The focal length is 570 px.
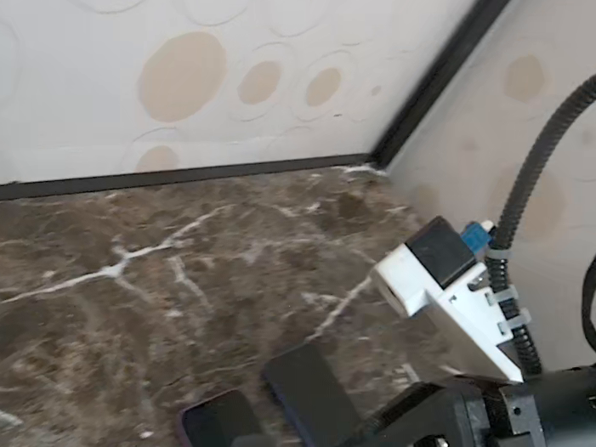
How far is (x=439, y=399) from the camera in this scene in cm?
27.0

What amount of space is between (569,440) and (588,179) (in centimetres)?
57.8

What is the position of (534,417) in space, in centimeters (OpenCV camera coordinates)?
(10.2, 8.0, 25.8)

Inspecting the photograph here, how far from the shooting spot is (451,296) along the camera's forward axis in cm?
30.0

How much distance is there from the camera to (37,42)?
47.0 cm

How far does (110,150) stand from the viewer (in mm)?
606

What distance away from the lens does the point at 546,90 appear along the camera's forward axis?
0.80 meters

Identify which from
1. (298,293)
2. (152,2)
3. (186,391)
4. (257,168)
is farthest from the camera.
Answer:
(257,168)

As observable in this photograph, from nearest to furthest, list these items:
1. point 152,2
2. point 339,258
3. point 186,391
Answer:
1. point 186,391
2. point 152,2
3. point 339,258

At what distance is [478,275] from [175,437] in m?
0.26

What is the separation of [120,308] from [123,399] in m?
0.08

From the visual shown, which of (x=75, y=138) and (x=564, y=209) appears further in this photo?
(x=564, y=209)

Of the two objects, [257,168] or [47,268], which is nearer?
[47,268]

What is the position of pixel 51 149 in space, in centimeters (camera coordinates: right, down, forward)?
(-24.8, -6.9, 55.4)

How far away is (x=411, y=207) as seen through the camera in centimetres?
86.0

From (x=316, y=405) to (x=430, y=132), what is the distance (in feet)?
1.74

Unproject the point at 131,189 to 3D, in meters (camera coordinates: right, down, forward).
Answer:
(-0.178, -0.032, 0.590)

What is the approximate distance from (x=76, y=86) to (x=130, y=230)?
0.14 m

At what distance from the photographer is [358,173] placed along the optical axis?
2.790 ft

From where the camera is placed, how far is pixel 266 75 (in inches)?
26.70

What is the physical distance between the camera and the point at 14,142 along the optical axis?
20.44 inches

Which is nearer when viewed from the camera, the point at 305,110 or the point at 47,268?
the point at 47,268

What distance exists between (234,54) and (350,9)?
15.6 cm
